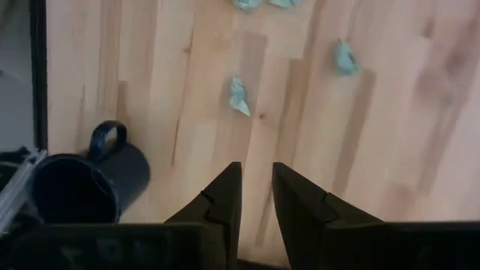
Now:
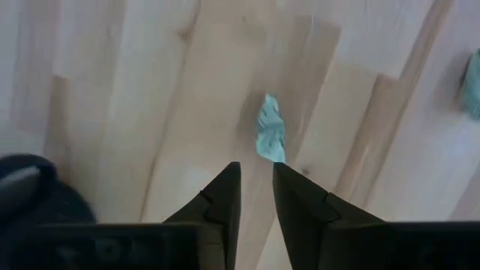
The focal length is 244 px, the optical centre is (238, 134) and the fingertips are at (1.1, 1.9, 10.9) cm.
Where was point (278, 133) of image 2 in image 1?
[242, 96]
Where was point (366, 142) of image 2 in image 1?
[291, 96]
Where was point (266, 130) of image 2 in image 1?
[235, 95]
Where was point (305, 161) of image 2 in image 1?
[260, 110]
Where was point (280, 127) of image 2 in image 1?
[242, 92]
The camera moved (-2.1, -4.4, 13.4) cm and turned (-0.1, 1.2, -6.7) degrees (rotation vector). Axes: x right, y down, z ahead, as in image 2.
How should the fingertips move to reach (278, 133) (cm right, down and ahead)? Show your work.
Match in image 1: (242, 96)
Lens distortion: small
Without the rotation = (242, 96) rotated by (0.1, -1.2, 6.7) degrees = (241, 96)
Shift in x = 241 - 278 = -37 px
Pixels from centre = 241 - 238 = 3 px
Depth = (focal length × move right - pixels from centre × move ahead) / shift = (244 × (-2.1) - 3 × 13.4) / (-37) = (-512.4 - 40.2) / (-37) = -552.6 / (-37) = 14.9 cm
Right of the camera = (x - centre x) × depth / focal length = (278 - 238) × 14.9 / 244 = 2.4 cm
Down from the camera = (y - centre y) × depth / focal length = (133 - 134) × 14.9 / 244 = -0.1 cm
Offset = (right, down, depth) - fingertips = (2.4, -0.1, 14.9) - (1.1, 1.9, 10.9) = (1.3, -2.0, 4.0) cm
Between the fingers? no
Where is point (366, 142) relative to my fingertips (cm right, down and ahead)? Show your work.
Match in image 1: (291, 96)
Lens distortion: small
Without the rotation = (291, 96) rotated by (0.1, -1.2, 6.7) degrees = (290, 102)
Shift in x = 290 - 366 = -76 px
Pixels from centre = 290 - 238 = 52 px
Depth = (focal length × move right - pixels from centre × move ahead) / shift = (244 × (-2.1) - 52 × 13.4) / (-76) = (-512.4 - 696.8) / (-76) = -1209.2 / (-76) = 15.9 cm
Right of the camera = (x - centre x) × depth / focal length = (366 - 238) × 15.9 / 244 = 8.3 cm
Down from the camera = (y - centre y) × depth / focal length = (142 - 134) × 15.9 / 244 = 0.5 cm
Offset = (right, down, depth) - fingertips = (8.3, 0.5, 15.9) - (1.1, 1.9, 10.9) = (7.2, -1.4, 5.0) cm
Between the fingers? no
